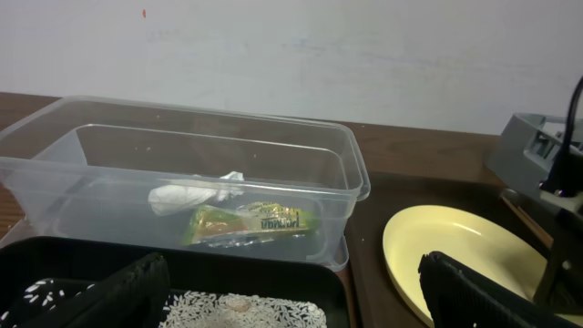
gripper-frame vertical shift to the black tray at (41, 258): 10.2 cm down
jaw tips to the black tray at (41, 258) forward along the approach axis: 10.9 cm
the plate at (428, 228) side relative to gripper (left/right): right
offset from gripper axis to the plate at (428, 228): 16.5 cm right / 15.6 cm down
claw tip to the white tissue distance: 18.5 cm
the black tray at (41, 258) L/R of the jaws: left
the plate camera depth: 36.0 cm
